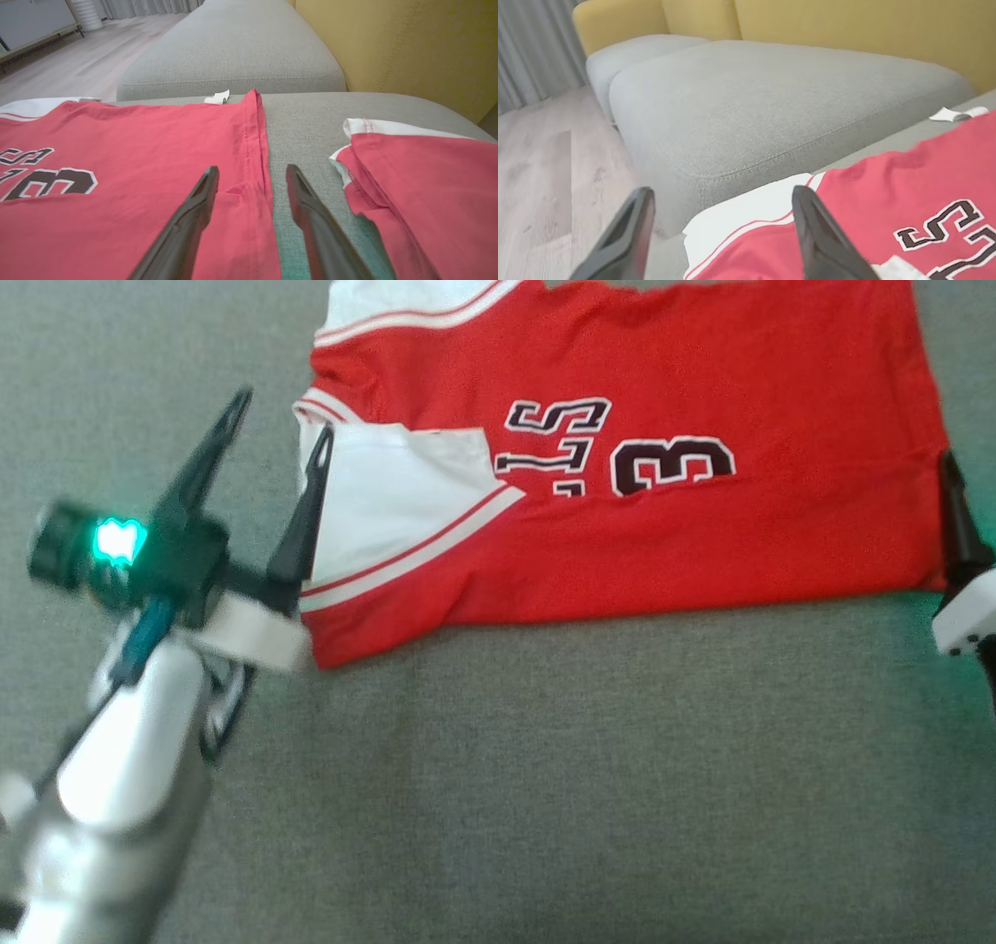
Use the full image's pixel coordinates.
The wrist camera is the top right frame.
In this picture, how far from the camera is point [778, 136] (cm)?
From the viewpoint of this photo, point [778, 136] is 51.9 centimeters away.
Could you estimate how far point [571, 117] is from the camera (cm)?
The camera is separated from point [571, 117] by 230.5 centimeters.
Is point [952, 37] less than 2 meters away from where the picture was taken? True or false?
true
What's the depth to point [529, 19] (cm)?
The camera sees point [529, 19] at a depth of 293.5 centimeters.
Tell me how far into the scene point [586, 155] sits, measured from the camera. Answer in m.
From where the picture was taken, point [586, 155] is about 1.599 meters away.
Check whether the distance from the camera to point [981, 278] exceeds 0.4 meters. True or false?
false
